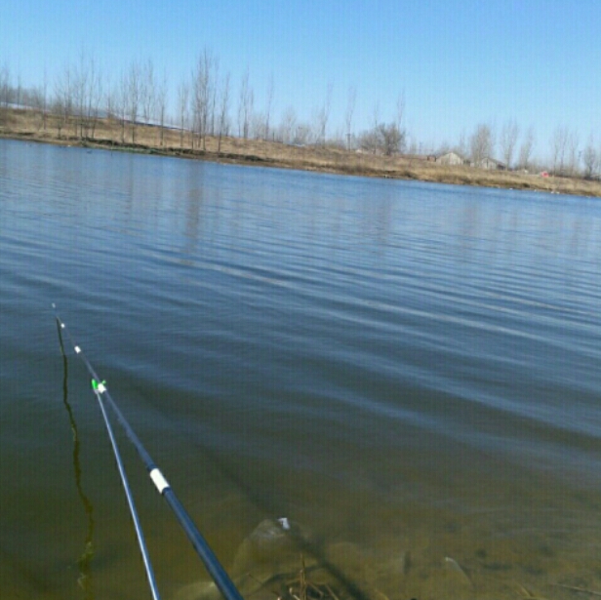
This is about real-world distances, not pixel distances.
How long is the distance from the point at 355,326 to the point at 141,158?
53098 millimetres

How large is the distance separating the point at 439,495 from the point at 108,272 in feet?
24.3

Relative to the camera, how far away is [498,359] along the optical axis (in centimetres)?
789

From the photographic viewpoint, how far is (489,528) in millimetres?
4298

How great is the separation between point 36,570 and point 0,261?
7959 mm

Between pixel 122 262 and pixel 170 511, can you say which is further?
pixel 122 262

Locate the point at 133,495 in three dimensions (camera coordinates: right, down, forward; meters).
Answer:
(-1.09, 1.27, 4.28)

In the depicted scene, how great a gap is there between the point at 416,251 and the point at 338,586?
532 inches

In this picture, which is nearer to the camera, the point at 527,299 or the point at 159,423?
the point at 159,423

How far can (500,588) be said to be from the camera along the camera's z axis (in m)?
3.68

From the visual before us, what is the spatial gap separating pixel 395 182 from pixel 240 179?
25.0 metres

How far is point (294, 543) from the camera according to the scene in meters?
3.95

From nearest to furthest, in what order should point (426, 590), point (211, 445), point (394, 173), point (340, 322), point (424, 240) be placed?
point (426, 590), point (211, 445), point (340, 322), point (424, 240), point (394, 173)

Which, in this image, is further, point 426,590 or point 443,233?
point 443,233

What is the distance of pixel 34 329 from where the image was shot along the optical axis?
7312 millimetres

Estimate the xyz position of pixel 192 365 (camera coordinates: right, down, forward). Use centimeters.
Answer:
(-110, 67, 673)

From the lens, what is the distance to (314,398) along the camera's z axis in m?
6.22

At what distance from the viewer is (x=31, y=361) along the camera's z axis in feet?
20.8

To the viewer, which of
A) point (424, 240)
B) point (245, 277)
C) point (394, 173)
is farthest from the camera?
point (394, 173)

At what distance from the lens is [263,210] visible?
23131 millimetres

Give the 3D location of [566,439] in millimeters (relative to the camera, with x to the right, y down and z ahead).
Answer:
(2352, 1234, 5808)

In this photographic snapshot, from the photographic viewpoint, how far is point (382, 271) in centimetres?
1309

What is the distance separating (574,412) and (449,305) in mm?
4287
